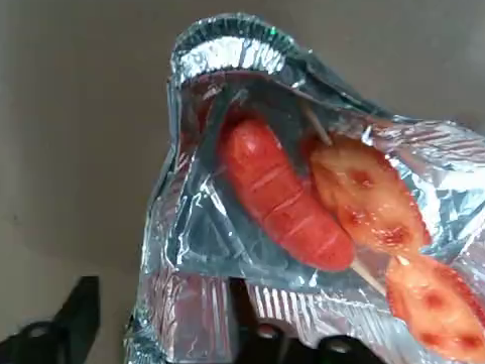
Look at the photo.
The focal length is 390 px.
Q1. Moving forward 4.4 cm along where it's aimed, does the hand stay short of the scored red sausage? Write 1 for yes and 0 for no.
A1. 0

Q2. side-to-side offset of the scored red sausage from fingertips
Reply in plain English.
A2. Roughly 4.5 cm to the right for the scored red sausage.

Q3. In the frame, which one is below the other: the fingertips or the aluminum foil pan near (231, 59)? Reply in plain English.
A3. The fingertips appear below the aluminum foil pan near (231, 59) in the frame.

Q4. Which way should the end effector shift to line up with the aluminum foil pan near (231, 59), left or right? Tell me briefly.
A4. Should be right.

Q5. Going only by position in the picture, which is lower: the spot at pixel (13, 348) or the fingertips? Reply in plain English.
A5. In the picture, the spot at pixel (13, 348) appears lower than the fingertips.

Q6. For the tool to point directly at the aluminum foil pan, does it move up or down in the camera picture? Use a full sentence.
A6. Shift up, then it points at the aluminum foil pan.

